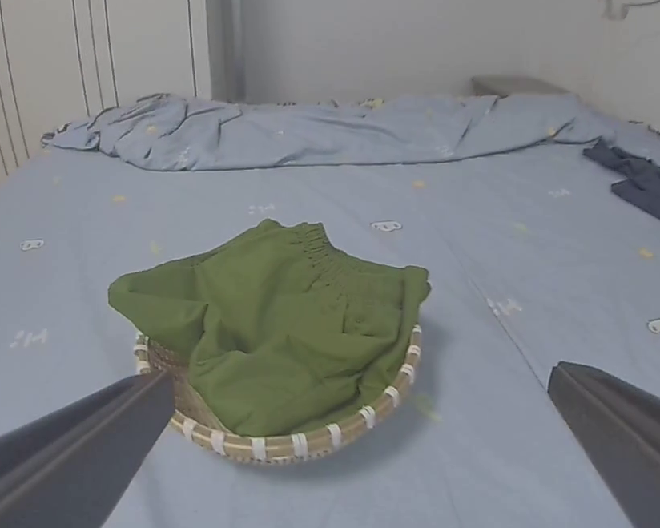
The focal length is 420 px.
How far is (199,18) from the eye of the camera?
1156 mm

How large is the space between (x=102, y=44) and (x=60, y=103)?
269 millimetres

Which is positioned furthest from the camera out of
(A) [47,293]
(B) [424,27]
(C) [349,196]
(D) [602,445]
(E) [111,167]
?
(B) [424,27]

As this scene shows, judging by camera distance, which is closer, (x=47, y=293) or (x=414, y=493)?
(x=414, y=493)

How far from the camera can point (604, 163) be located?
920mm

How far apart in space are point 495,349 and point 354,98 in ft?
5.511

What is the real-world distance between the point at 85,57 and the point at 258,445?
141.8 cm

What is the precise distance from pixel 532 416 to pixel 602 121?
1157 mm

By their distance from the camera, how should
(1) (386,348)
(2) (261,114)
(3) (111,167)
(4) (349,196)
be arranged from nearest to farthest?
(1) (386,348) → (4) (349,196) → (3) (111,167) → (2) (261,114)

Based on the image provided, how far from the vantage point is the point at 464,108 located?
3.597 ft

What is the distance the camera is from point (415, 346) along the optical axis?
36.9cm

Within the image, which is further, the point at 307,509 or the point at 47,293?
the point at 47,293

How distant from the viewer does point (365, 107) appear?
1.174m

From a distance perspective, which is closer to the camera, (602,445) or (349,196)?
(602,445)

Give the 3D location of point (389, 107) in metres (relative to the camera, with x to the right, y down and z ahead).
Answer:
(0.171, -0.446, 1.123)

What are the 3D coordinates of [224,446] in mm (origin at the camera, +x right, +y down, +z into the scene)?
(-76, 133, 292)

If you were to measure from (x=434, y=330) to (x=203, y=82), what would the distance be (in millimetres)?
1184

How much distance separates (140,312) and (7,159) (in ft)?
4.840

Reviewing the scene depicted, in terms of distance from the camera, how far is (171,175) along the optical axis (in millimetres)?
870

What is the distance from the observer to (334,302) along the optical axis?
0.439 meters

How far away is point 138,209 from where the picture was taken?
0.750m

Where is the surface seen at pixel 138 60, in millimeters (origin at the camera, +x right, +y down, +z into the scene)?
(-654, -651, 1207)

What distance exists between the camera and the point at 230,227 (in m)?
0.697
